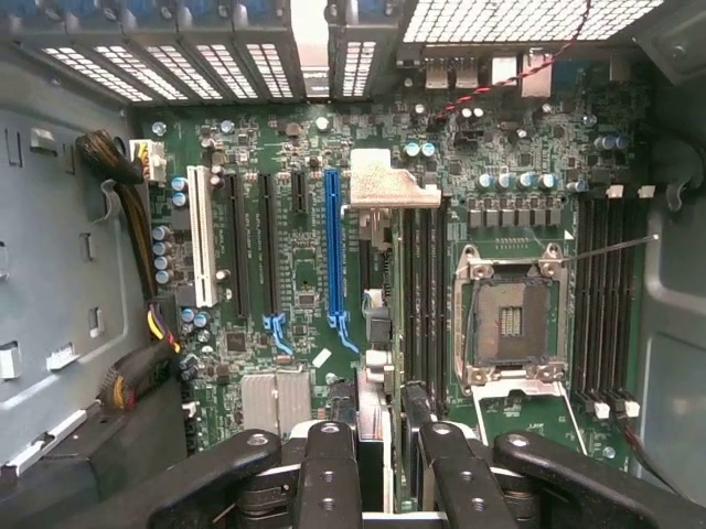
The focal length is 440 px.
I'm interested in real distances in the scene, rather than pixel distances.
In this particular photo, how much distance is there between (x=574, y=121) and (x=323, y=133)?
16.0 cm

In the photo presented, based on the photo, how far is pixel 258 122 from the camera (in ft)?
0.880

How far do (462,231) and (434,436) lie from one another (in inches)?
7.61

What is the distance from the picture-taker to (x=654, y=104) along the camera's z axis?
10.82 inches

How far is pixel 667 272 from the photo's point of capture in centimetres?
27.6

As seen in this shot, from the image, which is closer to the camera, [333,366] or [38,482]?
[38,482]

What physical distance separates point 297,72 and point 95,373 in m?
0.182

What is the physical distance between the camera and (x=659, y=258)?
282 millimetres

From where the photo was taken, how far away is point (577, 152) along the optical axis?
27.8 cm

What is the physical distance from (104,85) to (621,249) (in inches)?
12.67

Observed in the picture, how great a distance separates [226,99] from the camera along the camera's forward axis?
0.833ft

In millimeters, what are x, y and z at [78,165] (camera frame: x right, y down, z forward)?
(-134, -51, 211)

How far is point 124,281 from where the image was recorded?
9.84 inches

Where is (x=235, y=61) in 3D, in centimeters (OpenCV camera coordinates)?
(-5.2, -9.3, 19.2)

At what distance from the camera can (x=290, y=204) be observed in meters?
0.275

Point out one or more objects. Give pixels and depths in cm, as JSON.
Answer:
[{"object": "gpu", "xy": [373, 424], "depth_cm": 13.0}, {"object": "bare processor socket", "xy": [511, 320], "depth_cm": 28.9}]

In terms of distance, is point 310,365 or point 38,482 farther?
point 310,365

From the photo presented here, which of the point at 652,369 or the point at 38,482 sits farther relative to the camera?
the point at 652,369
